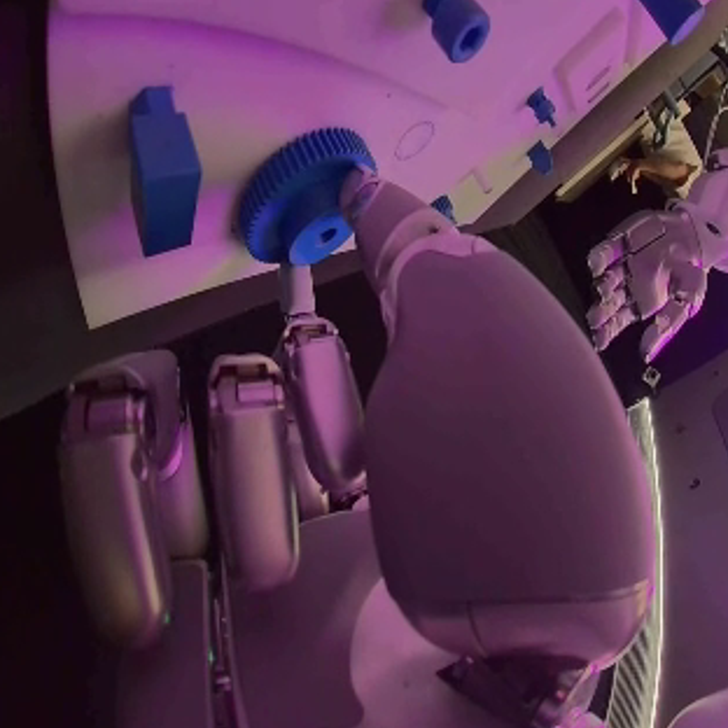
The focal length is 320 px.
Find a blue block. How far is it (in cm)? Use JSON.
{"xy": [162, 164], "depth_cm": 4.9}
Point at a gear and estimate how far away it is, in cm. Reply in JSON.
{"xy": [304, 197], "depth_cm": 11.1}
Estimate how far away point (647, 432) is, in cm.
211.8
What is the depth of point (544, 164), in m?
0.261
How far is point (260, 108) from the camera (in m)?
0.081
